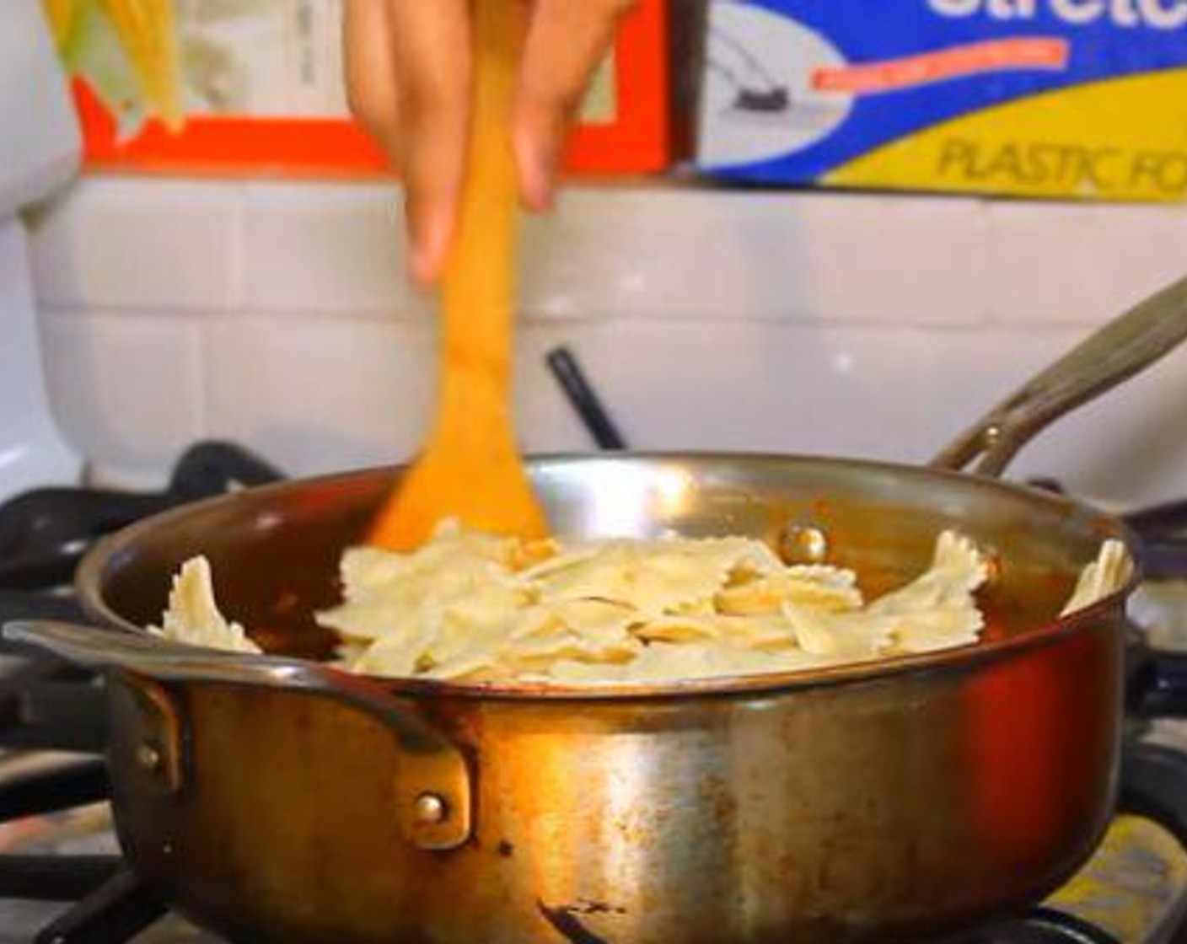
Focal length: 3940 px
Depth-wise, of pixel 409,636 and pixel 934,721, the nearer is pixel 934,721.
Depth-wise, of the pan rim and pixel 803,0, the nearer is the pan rim.
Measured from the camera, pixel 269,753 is 1.031m away.
